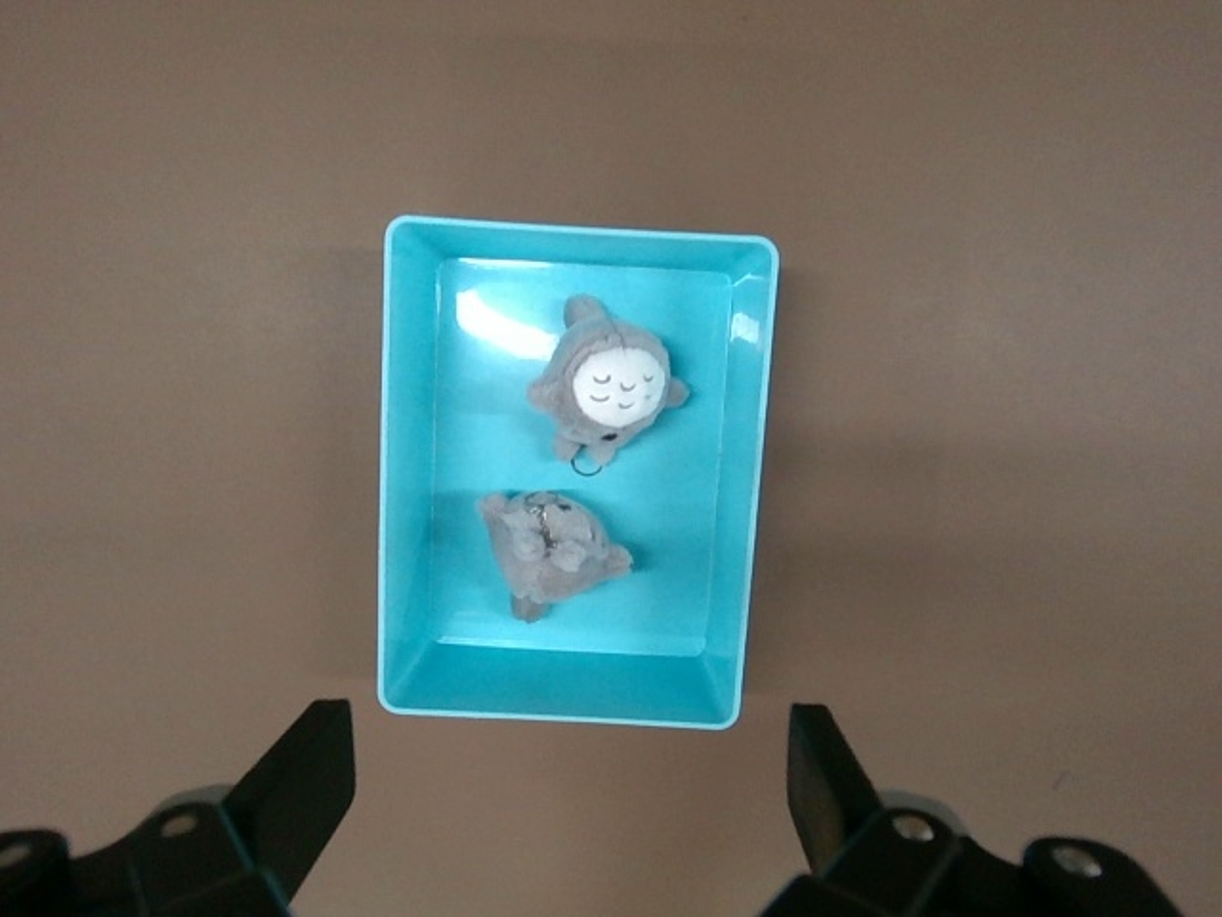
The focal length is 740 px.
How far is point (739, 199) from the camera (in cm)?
54.4
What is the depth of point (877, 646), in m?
0.594
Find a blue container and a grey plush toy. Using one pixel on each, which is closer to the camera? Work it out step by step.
Blue container: pixel (646, 648), depth ~ 59.2 cm
Grey plush toy: pixel (554, 553), depth ~ 49.2 cm
Compare the depths: 49.2 < 59.2
Closer: grey plush toy
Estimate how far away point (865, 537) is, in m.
0.581
